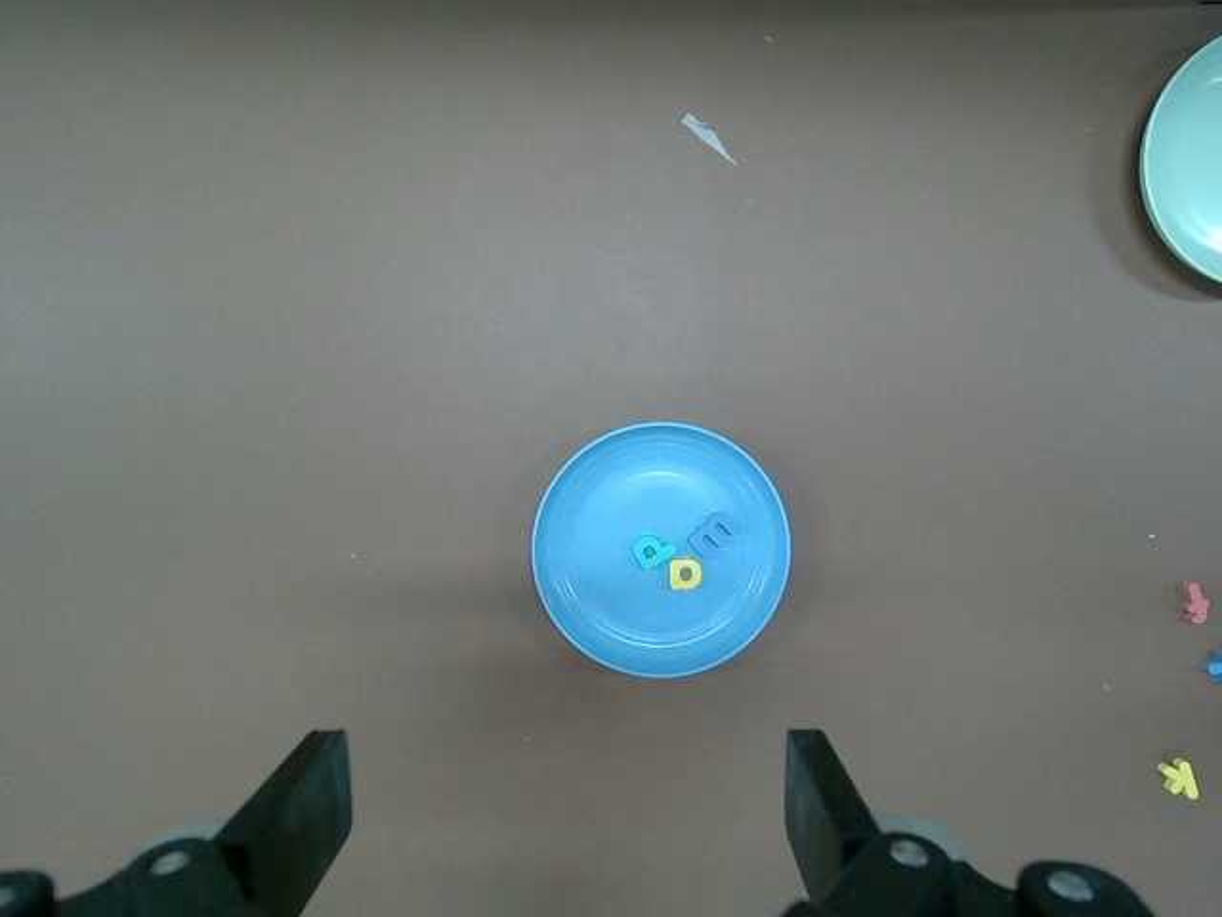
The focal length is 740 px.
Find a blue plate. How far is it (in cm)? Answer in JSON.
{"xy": [659, 545], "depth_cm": 57.9}
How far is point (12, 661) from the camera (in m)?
0.589
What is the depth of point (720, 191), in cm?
57.0
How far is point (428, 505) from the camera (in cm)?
58.4
